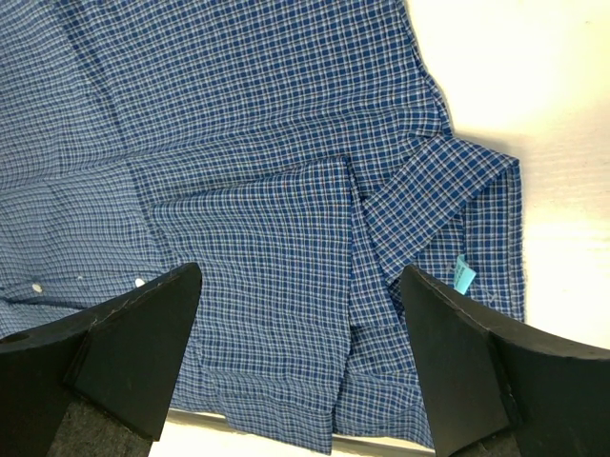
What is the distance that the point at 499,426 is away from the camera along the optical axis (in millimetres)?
71

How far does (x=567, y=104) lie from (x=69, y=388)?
0.261 metres

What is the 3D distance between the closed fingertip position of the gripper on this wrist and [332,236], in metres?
0.128

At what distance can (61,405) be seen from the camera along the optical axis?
0.069 metres

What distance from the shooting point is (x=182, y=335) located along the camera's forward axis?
0.427 feet

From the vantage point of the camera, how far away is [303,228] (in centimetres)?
28.3

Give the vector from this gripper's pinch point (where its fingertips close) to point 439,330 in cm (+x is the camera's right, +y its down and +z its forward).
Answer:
(4.1, 1.0, -4.6)

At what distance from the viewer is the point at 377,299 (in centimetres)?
27.0

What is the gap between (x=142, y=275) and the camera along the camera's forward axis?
371 mm

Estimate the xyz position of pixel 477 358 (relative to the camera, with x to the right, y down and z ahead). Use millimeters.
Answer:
(35, 29, 80)

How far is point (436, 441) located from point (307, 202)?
0.627ft

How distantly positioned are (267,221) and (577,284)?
0.720ft

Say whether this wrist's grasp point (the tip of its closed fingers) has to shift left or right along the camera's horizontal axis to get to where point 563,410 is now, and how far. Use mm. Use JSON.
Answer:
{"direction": "right", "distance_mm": 43}

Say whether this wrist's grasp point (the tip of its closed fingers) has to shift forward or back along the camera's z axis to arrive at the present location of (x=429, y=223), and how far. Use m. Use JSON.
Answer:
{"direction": "forward", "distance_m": 0.095}

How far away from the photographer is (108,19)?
29.2 cm

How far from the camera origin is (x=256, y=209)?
0.964ft

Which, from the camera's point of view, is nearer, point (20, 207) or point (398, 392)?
point (398, 392)

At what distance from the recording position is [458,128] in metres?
0.238

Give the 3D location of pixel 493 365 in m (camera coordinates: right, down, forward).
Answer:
(0.035, 0.027, 0.073)

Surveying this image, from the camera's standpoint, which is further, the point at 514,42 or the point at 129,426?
the point at 514,42

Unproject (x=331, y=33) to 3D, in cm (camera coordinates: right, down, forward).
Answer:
(1.2, -12.5, 24.2)

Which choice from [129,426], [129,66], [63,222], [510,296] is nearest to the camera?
[129,426]

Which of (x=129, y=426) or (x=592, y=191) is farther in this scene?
(x=592, y=191)

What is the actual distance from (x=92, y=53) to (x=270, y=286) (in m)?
0.244

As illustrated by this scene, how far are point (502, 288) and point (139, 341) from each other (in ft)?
0.766

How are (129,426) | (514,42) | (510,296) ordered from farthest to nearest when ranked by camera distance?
(510,296)
(514,42)
(129,426)

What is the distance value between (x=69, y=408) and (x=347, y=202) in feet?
0.704
